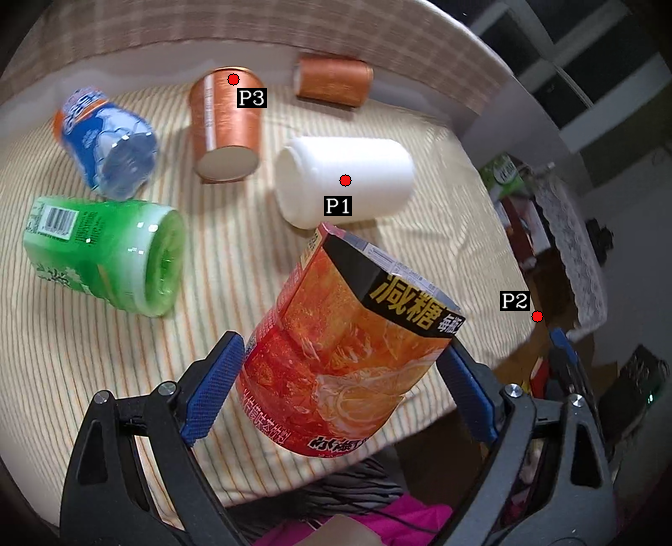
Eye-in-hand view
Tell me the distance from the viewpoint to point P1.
roughly 17.1 centimetres
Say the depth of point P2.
roughly 84.6 centimetres
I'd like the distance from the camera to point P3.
roughly 16.0 centimetres
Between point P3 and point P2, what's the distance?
roughly 122.0 centimetres
